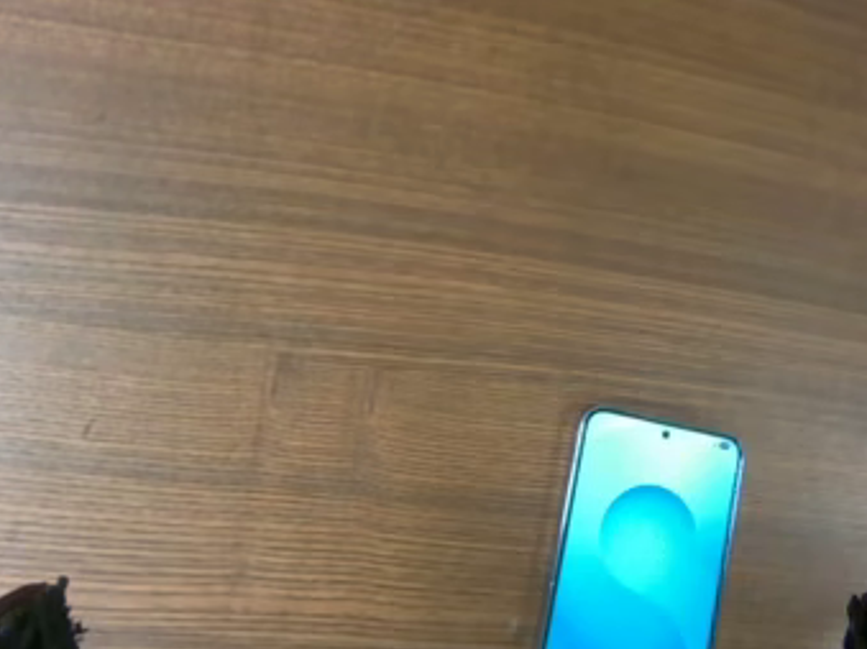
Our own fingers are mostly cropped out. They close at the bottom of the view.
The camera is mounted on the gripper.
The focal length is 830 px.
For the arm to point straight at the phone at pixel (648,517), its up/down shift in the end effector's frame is 13.3 cm down.
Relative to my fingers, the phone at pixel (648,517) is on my right.
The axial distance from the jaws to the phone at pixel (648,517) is 19.2 cm.
